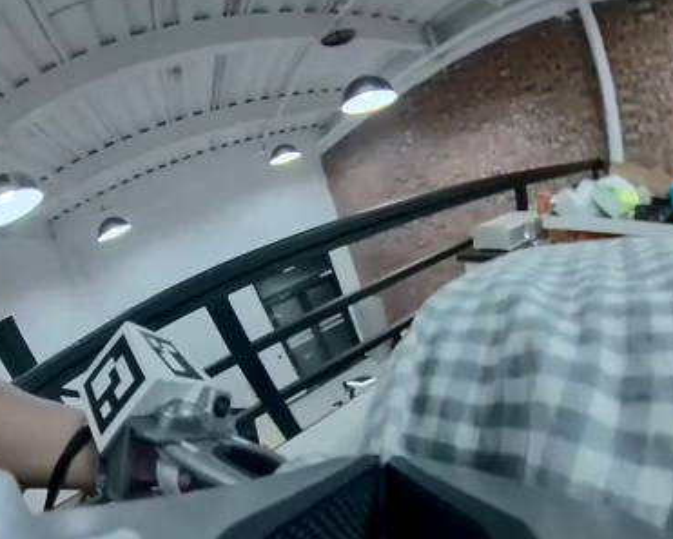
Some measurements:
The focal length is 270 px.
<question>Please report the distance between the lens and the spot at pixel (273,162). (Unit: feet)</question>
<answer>16.3ft</answer>
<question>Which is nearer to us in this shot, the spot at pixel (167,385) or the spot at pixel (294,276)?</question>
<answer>the spot at pixel (167,385)</answer>
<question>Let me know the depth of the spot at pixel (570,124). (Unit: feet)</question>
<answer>6.3ft</answer>
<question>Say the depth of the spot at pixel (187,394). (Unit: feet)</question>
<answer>0.6ft</answer>
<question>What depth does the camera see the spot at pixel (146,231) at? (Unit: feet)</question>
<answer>16.7ft</answer>
